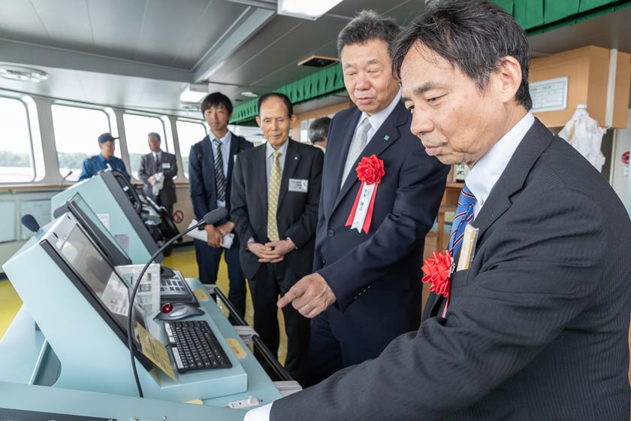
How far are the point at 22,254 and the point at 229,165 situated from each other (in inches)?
91.3

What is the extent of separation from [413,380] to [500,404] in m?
0.18

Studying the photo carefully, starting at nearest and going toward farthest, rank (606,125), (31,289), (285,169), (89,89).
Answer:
1. (31,289)
2. (285,169)
3. (606,125)
4. (89,89)

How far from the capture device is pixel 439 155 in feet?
2.57

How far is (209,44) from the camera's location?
16.2 ft

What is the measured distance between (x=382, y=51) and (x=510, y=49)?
2.52 ft

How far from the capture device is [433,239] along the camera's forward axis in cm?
365

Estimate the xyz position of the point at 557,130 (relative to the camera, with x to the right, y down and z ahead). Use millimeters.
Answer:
(2347, -775, 3887)

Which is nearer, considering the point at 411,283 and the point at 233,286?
the point at 411,283

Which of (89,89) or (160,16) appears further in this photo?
(89,89)

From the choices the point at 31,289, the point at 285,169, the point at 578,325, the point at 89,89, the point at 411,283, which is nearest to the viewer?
the point at 578,325

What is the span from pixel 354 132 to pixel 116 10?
11.6ft

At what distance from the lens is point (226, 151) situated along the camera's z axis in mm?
3160

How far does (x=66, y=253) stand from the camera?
0.95 meters

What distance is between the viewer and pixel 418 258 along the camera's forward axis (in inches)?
58.9

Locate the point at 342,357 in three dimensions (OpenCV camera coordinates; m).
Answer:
(0.11, 0.58, 1.59)

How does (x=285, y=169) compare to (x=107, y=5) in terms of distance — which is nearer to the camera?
(x=285, y=169)

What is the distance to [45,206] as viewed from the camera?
5992 mm

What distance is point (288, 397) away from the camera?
25.5 inches

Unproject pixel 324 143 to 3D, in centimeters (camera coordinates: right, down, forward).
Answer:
(9, -68, 407)

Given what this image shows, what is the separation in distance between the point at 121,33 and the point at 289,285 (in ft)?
12.9

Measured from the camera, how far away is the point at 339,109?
678 centimetres

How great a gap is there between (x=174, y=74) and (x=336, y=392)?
20.5ft
